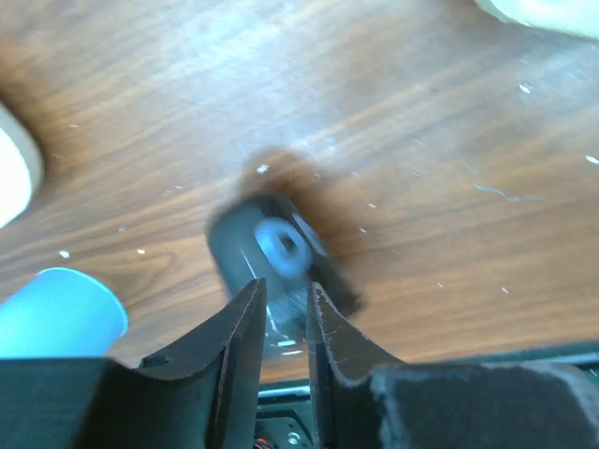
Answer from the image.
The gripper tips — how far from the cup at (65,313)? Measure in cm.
28.3 cm
